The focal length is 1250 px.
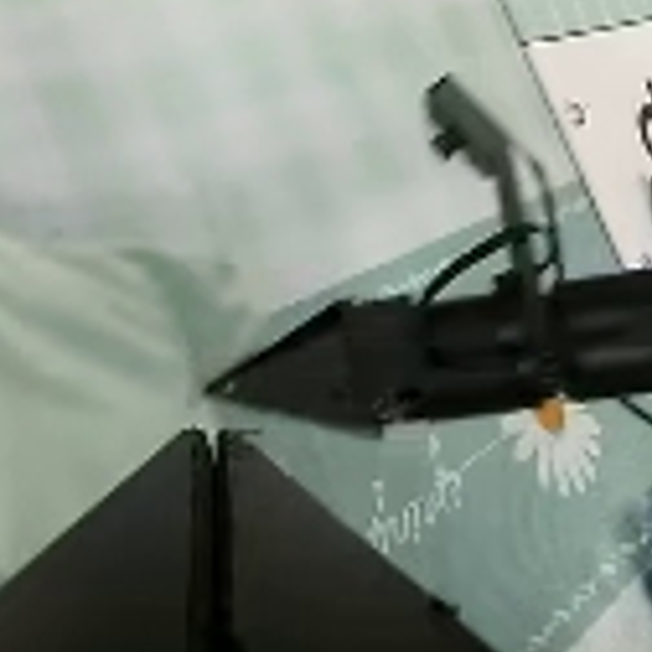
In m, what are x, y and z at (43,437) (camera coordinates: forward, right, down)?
(0.547, -0.125, 0.050)

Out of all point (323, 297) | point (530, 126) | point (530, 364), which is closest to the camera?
point (530, 364)

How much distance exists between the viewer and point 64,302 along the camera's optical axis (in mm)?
578

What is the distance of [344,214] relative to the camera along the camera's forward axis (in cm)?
75.5

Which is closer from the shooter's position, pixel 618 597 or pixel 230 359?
pixel 230 359

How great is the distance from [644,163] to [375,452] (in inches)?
19.39

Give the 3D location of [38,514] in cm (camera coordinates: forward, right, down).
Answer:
(53.3, -12.4, 8.2)

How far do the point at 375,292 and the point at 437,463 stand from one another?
0.108m

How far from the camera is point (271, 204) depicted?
0.710 m

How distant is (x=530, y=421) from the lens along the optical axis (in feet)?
2.737

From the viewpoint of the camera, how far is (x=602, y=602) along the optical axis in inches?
32.65

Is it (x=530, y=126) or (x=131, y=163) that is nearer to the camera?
(x=131, y=163)

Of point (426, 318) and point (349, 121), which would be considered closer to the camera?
point (426, 318)

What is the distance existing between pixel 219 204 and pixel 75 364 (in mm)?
148

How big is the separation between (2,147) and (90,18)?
0.109m

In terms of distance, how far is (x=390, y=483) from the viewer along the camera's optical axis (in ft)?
2.333

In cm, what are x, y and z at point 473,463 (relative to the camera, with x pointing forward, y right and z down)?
(77.3, 9.0, 8.4)

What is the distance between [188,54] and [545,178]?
343 millimetres

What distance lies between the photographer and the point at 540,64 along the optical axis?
3.283 feet

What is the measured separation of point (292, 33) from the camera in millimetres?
773

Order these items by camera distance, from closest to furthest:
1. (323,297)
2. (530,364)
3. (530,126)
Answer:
(530,364)
(323,297)
(530,126)

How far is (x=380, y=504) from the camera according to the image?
2.291 ft

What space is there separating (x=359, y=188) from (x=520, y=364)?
0.249 m
